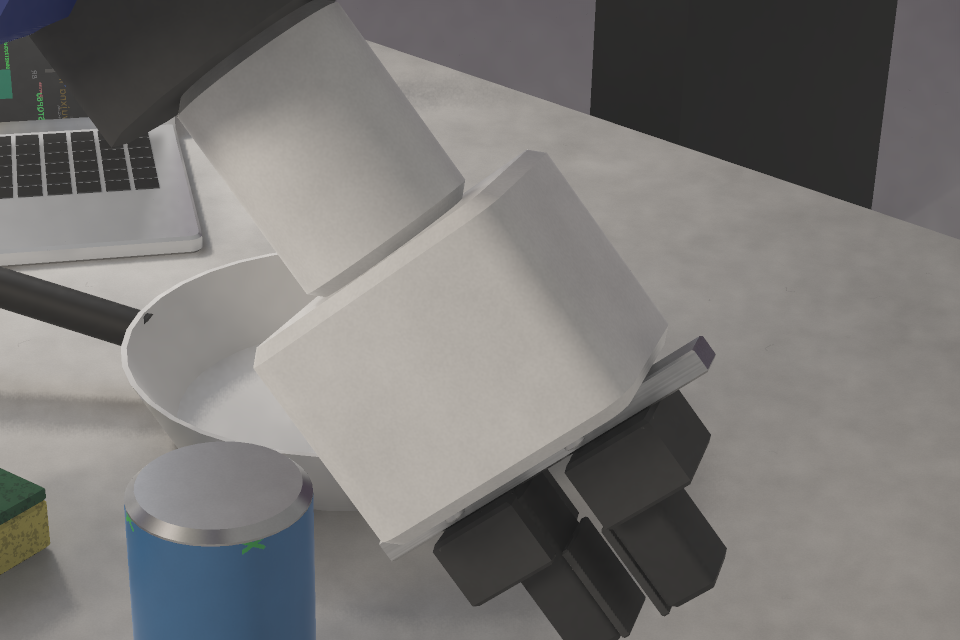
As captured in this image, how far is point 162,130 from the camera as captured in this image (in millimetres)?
1357

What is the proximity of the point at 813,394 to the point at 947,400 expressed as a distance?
7.4cm

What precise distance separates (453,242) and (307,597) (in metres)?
0.388

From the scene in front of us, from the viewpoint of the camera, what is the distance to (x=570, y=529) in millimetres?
442

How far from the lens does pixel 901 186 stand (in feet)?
9.724

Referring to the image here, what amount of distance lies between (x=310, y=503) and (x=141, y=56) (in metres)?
0.375

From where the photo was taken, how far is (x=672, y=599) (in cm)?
42.8

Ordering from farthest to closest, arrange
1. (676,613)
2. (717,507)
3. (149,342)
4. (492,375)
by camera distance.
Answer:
(149,342)
(717,507)
(676,613)
(492,375)

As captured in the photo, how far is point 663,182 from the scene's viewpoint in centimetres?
132.3

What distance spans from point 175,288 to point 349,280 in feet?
2.140

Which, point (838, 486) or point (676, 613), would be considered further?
point (838, 486)

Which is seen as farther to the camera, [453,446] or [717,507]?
[717,507]

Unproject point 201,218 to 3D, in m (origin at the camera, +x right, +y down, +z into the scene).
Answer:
(-0.183, -0.067, 1.249)

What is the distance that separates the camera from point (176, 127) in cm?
139.6

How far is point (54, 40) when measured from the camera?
40.3 cm

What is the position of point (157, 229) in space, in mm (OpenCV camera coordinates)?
(-204, -57, 1203)

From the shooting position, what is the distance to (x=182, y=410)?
1013mm

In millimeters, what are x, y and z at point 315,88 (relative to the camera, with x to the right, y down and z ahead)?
(-35, -49, 405)

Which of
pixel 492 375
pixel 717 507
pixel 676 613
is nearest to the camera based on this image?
pixel 492 375

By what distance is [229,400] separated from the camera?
1.024 metres

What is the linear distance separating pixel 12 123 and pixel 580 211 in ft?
3.227

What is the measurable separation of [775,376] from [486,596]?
2.155 ft

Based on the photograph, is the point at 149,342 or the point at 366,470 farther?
the point at 149,342
